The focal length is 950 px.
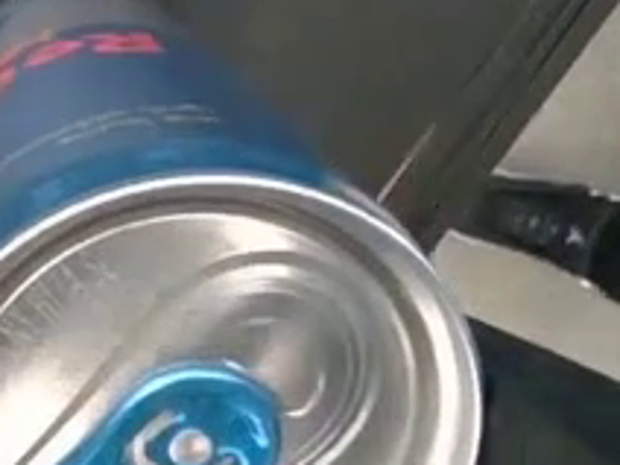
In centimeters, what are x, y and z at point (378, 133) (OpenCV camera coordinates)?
(1.4, -2.3, 22.6)

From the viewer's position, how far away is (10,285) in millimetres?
72

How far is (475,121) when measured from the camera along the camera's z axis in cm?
23.4

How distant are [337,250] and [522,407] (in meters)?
0.021

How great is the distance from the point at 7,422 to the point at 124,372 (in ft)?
0.034

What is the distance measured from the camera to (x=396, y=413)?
0.273ft

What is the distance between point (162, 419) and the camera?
0.076m

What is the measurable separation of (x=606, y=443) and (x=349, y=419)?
0.019 m

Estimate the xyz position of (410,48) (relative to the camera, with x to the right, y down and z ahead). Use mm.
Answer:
(21, -41, 222)

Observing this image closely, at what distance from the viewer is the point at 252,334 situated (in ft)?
0.257

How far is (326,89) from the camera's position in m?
0.218

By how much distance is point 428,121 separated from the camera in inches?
9.04

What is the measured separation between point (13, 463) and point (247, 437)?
0.063 ft

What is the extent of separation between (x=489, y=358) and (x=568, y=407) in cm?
1.0

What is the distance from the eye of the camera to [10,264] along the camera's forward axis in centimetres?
7.1

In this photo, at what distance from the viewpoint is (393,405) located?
0.272 ft

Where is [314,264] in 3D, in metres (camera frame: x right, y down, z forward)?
(0.000, 0.003, 0.078)
